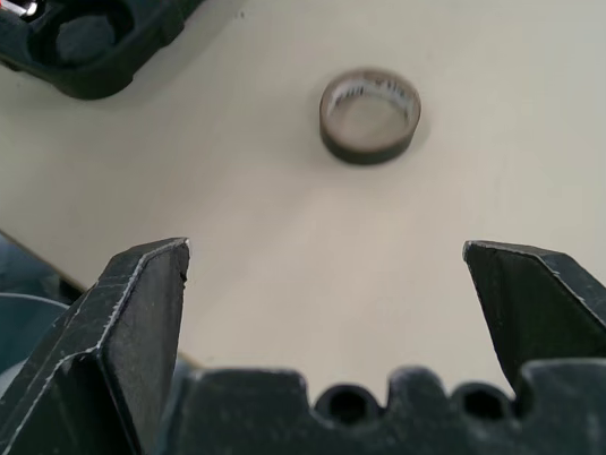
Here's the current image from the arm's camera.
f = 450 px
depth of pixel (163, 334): 83 mm
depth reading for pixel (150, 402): 72 mm
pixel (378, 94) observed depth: 247 mm
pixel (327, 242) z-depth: 226 mm
